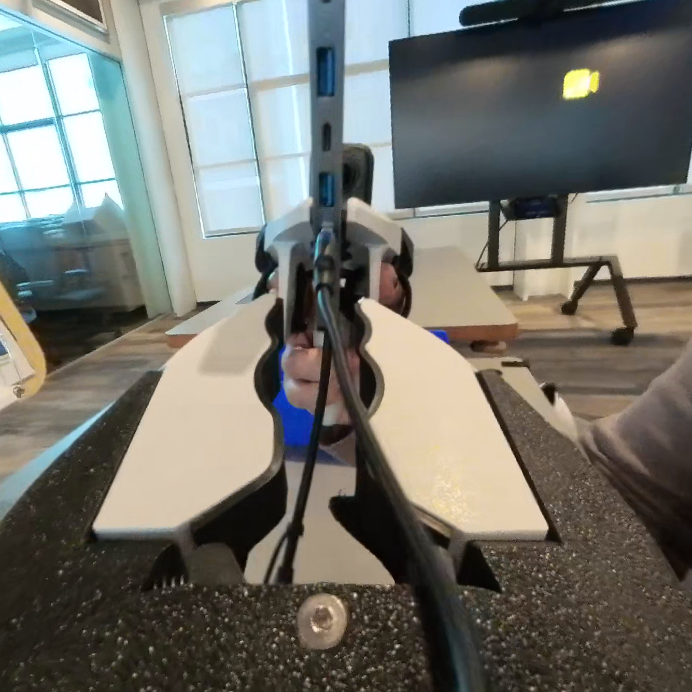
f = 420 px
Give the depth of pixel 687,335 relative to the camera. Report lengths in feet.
9.0 ft
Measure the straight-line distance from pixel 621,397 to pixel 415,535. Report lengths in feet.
7.8 ft
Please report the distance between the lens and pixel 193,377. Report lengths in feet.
0.3 ft
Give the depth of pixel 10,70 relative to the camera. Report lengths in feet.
12.7 ft
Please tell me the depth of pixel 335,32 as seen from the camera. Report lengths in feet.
0.4 ft
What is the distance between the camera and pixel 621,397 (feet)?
6.8 ft
